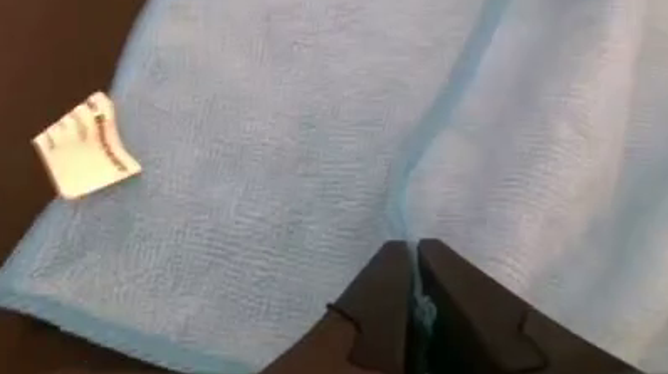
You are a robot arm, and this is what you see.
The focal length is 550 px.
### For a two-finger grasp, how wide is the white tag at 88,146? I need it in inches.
approx. 0.8 inches

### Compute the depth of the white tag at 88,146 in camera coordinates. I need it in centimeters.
approx. 13.9 centimeters

